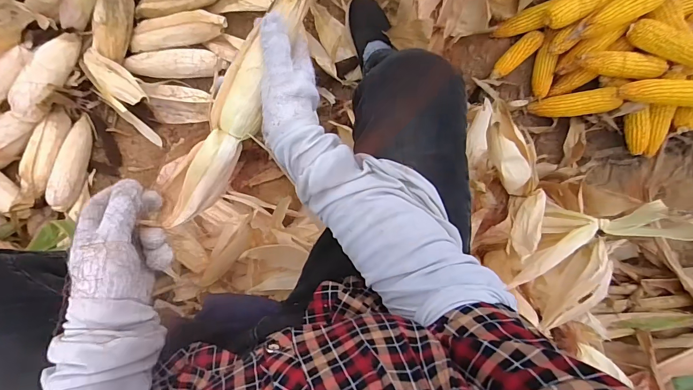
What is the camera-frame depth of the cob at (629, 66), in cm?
81.7
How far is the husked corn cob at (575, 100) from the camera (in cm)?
87.4
